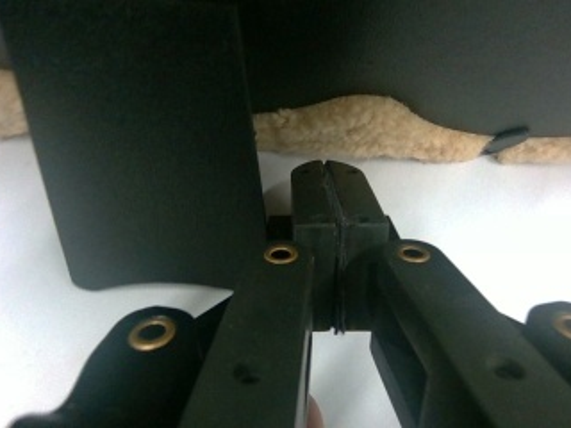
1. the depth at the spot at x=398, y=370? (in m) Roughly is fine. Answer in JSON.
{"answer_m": 0.07}
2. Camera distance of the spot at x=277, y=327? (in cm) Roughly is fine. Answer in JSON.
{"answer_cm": 6}
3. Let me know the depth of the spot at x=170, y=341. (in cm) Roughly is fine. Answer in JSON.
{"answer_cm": 6}
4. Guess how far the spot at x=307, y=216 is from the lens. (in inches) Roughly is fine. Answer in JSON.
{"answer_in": 4}
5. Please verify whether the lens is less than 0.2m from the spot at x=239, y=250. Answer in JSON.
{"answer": true}
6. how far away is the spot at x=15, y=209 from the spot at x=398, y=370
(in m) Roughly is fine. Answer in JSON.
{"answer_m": 0.15}
